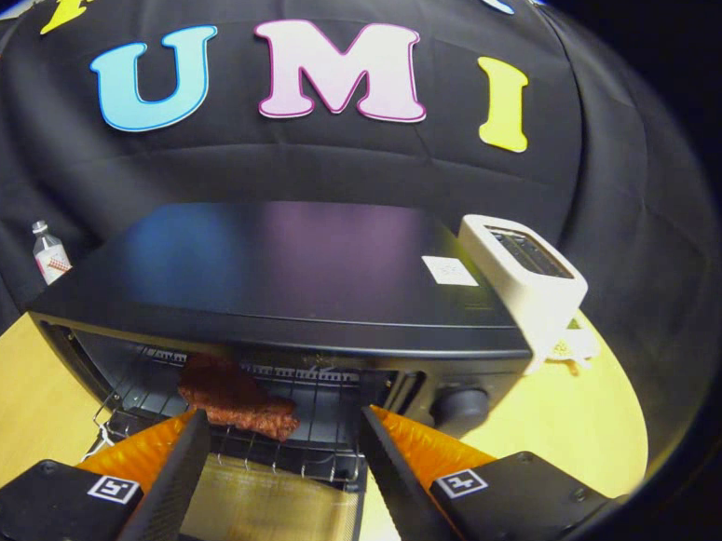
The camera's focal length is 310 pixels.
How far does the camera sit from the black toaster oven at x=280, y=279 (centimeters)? 16.3 cm.
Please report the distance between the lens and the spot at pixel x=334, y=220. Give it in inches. 9.9 in.
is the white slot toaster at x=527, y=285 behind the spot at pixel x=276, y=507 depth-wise Yes.
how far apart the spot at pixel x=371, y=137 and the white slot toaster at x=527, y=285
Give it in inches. 18.0 in.
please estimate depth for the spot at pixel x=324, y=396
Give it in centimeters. 27.4 cm.
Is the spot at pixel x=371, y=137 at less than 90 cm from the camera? Yes.
